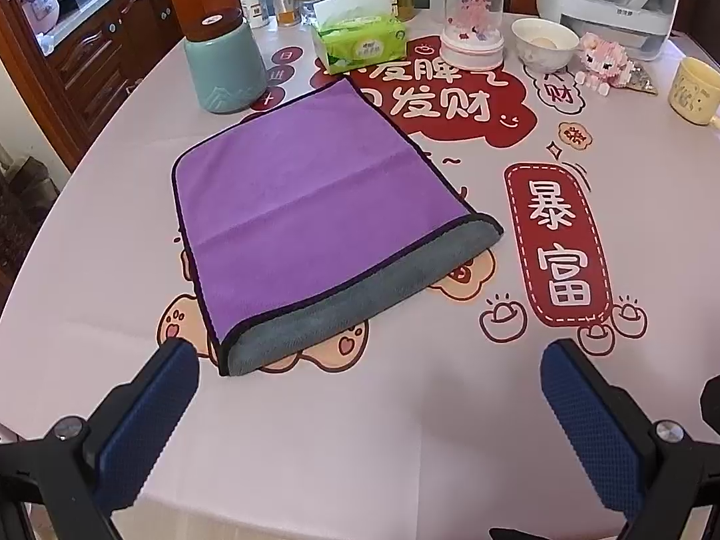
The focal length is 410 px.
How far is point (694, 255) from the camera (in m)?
0.362
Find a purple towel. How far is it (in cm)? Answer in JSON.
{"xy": [314, 215], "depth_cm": 43.7}
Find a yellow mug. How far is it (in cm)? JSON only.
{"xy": [699, 88], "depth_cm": 45.4}
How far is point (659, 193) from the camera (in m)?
0.423
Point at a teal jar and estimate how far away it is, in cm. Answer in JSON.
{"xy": [228, 74], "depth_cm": 52.6}
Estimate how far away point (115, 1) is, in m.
1.338
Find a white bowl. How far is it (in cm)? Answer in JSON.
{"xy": [539, 58], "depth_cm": 55.8}
